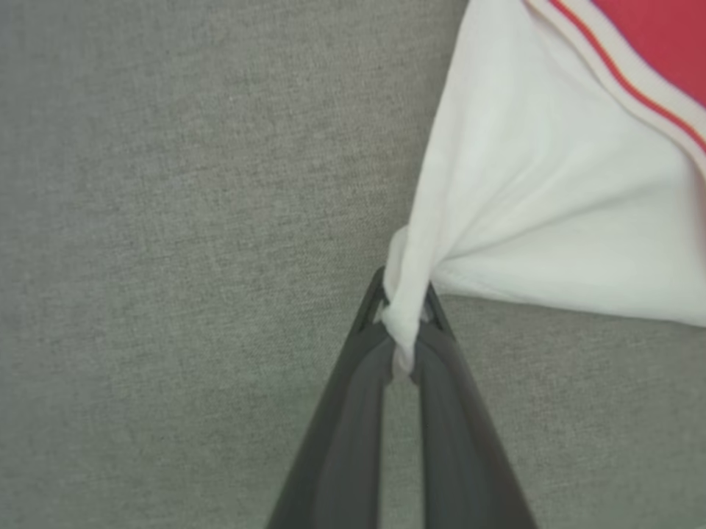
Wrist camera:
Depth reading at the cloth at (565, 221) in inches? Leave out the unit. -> 5
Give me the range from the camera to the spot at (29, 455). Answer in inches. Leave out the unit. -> 6
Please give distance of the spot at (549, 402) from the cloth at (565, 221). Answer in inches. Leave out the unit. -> 3
